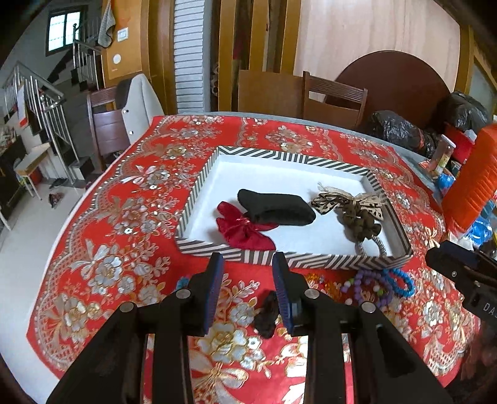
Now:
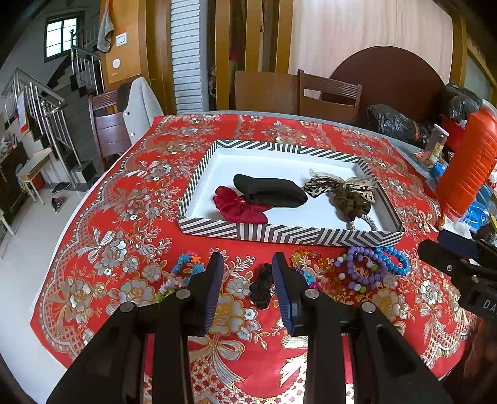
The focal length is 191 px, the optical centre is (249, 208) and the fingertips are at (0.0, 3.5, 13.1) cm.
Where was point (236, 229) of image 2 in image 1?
[240, 253]
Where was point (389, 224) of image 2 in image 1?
[398, 245]
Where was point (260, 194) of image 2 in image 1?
[266, 213]
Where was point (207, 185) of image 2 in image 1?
[208, 198]
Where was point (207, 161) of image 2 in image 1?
[208, 170]
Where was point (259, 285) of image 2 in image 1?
[265, 315]
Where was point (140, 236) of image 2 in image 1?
[135, 254]
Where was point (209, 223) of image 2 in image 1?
[211, 246]
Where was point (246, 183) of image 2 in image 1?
[251, 200]
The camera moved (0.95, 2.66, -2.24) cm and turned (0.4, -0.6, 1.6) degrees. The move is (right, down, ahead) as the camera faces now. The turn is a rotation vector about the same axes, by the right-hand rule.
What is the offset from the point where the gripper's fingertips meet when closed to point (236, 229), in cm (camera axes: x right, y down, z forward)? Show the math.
Match in image 1: (240, 253)
Lens distortion: small
With the camera's turn undone = (240, 253) rotated by (-0.4, 0.6, -1.6) degrees = (243, 255)
Disparity in y = 255 - 229 = 26 px
Pixels from centre = 255 - 208 = 47 px
Depth = (focal length * move down - pixels from centre * move ahead) / disparity = (191 * 2.66 - 47 * (-2.24)) / 26 = (508.06 - (-105.28)) / 26 = 613.34 / 26 = 23.6 cm
Right of the camera = (x - centre x) * depth / focal length = (236 - 249) * 23.6 / 191 = -1.6 cm
Down from the camera = (y - centre y) * depth / focal length = (229 - 208) * 23.6 / 191 = 2.6 cm
From the fingertips = (right, down, depth) - fingertips = (-1.6, 2.6, 23.6) - (0.0, 3.5, 13.1) = (-1.6, -0.9, 10.5) cm
Between the fingers? no
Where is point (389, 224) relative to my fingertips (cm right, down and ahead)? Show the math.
Match in image 1: (398, 245)
Lens distortion: too large to triangulate
Depth by eye ~ 25.3 cm
Right of the camera ~ 23.3 cm
Down from the camera ~ 2.6 cm
From the fingertips = (right, down, depth) - fingertips = (23.3, 2.6, 25.3) - (0.0, 3.5, 13.1) = (23.3, -0.9, 12.2) cm
Between the fingers? no
